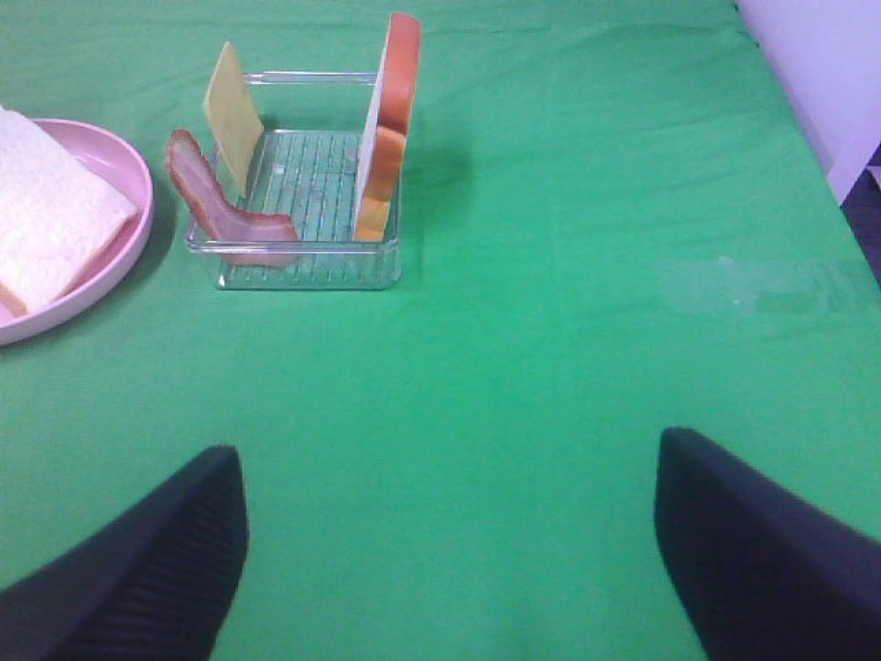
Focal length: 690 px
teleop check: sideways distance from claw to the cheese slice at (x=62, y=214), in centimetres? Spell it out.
Twenty-five centimetres to the left.
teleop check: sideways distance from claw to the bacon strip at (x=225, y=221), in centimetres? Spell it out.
Fourteen centimetres to the left.
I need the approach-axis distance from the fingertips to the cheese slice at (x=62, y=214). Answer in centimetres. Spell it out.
Thirty-six centimetres.
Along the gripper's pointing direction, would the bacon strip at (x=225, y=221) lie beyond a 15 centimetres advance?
Yes.
